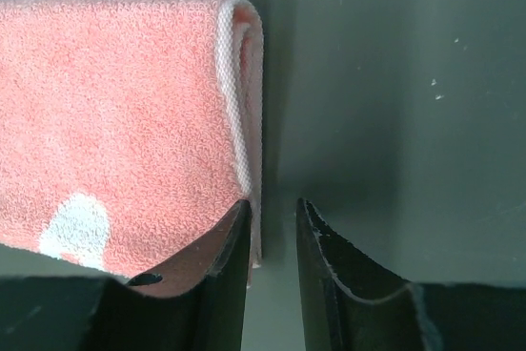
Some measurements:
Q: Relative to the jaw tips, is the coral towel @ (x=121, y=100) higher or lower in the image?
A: The coral towel @ (x=121, y=100) is higher in the image.
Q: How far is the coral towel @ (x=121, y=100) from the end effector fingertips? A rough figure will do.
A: Around 3 in to the coral towel @ (x=121, y=100).
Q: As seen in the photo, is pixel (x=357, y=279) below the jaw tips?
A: Yes.
